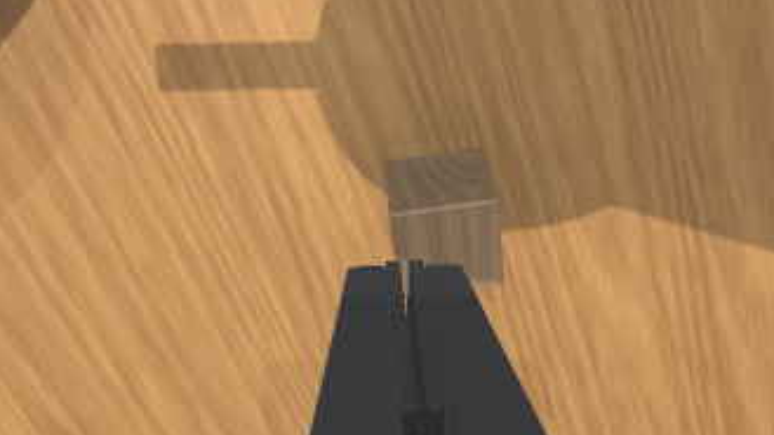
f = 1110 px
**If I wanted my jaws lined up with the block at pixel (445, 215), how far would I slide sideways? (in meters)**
Around 0.015 m to the right.

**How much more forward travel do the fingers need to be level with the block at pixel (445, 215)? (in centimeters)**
Approximately 6.9 cm.

